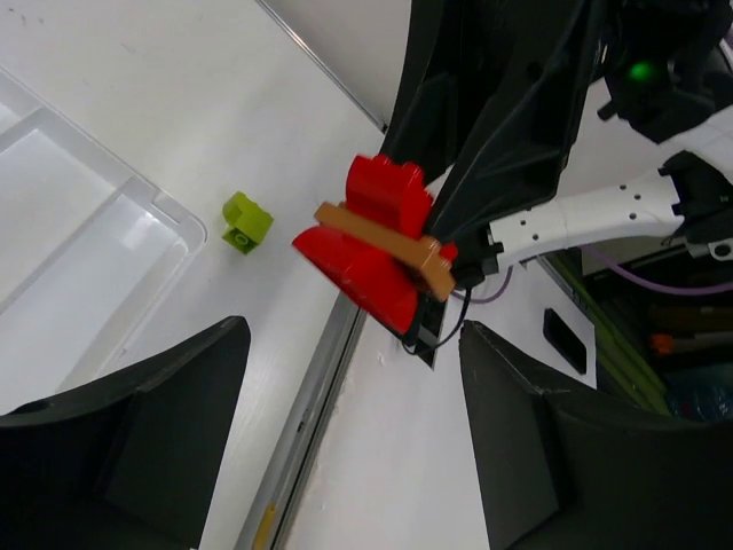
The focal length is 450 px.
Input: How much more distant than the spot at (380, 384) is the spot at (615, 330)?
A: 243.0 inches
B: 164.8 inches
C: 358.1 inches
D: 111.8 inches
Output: D
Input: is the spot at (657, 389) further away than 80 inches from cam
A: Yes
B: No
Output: A
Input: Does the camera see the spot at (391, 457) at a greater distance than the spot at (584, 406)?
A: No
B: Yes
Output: B
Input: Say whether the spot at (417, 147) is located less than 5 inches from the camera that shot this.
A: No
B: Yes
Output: A
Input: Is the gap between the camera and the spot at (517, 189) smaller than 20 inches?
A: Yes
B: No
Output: A
